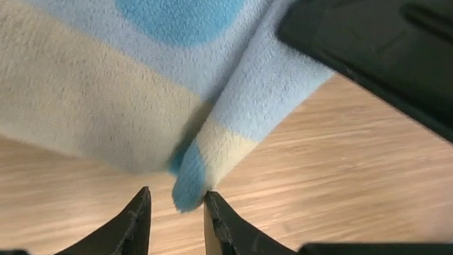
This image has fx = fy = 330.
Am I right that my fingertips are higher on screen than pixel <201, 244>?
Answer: yes
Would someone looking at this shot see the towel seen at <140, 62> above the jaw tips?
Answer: yes
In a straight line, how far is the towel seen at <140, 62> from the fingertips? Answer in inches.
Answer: 2.4 inches
